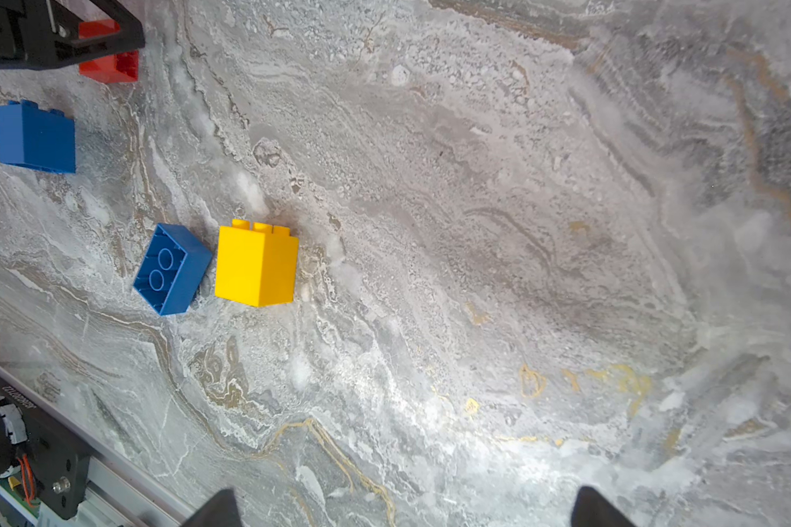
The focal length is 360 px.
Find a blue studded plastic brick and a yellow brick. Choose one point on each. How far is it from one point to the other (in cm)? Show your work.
Blue studded plastic brick: pixel (175, 262), depth ≈ 23.5 cm
Yellow brick: pixel (258, 253), depth ≈ 19.9 cm
Offset across the image ≈ 6.8 cm
Depth offset = 23.5 - 19.9 = 3.6 cm
Straight-line distance = sqrt(offset across the image^2 + depth offset^2) = sqrt(6.8^2 + 3.6^2) = 7.7 cm
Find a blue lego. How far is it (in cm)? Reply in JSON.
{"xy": [36, 134], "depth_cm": 26.7}
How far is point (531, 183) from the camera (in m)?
0.18
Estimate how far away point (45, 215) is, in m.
0.31
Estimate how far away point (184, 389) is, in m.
0.27
